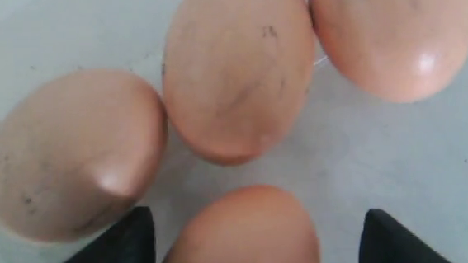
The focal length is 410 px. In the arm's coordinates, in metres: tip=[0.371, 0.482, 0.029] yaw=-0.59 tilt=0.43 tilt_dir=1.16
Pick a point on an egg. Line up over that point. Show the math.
Egg: pixel (83, 141)
Spot straight below the gripper: (261, 236)
Gap right in the picture ≈ -0.042 m
Gap up in the picture ≈ 0.026 m
Picture right, in the arm's axes = (cos(yaw), sin(yaw)) = (cos(-0.59), sin(-0.59)) = (0.831, -0.556)
Picture up, in the arm's axes = (-sin(yaw), cos(yaw)) = (0.556, 0.831)
Move = gap right · picture right + gap up · picture up = -0.042 · (0.831, -0.556) + 0.026 · (0.556, 0.831) = (-0.020, 0.045) m
Goal = tip + move = (0.371, 0.482) + (-0.020, 0.045) = (0.351, 0.527) m
Distance to move = √((-0.020)² + 0.045²) = 0.049 m
Lined up before the move (within 0.02 m)? 0.049 ≥ 0.02, so no
